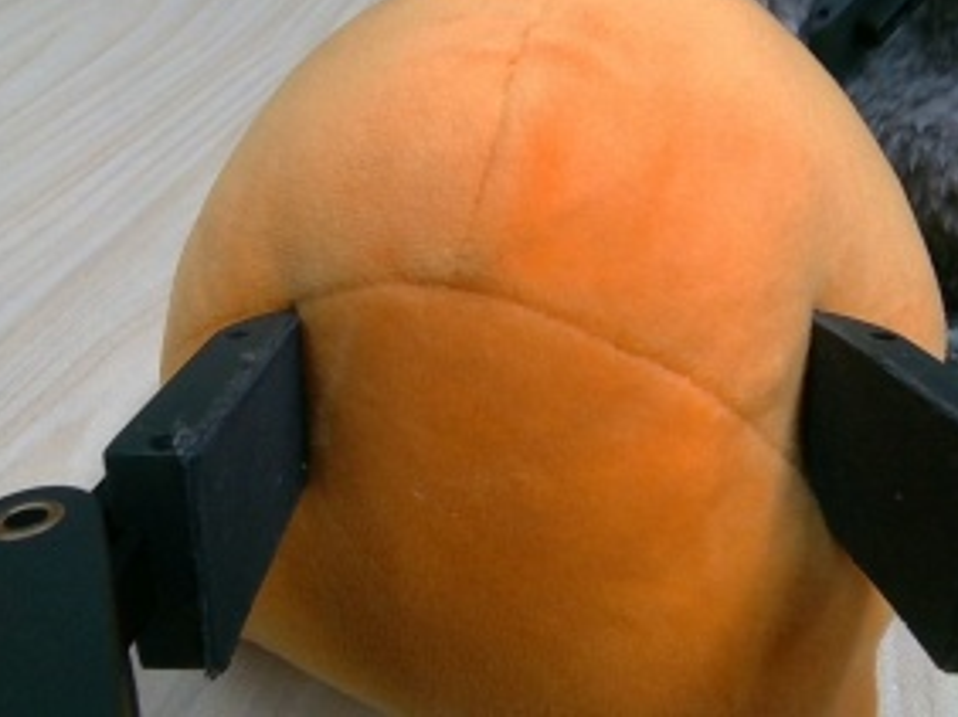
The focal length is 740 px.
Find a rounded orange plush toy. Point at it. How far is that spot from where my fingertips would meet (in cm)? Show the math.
Where the fingertips would meet: pixel (545, 358), depth ≈ 11.4 cm
Rounded orange plush toy: pixel (555, 195), depth ≈ 7.7 cm
Forward = object depth − fingertip depth = 7.7 − 11.4 = -3.7 cm
Right of the fingertips ≈ -0.2 cm
Down from the fingertips ≈ -1.9 cm
Total distance = √(forward² + right² + down²) = √((-3.7)² + (-0.2)² + (-1.9)²) = 4.2 cm
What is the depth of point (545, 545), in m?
0.08
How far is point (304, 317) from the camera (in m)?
0.09
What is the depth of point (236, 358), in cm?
7.7
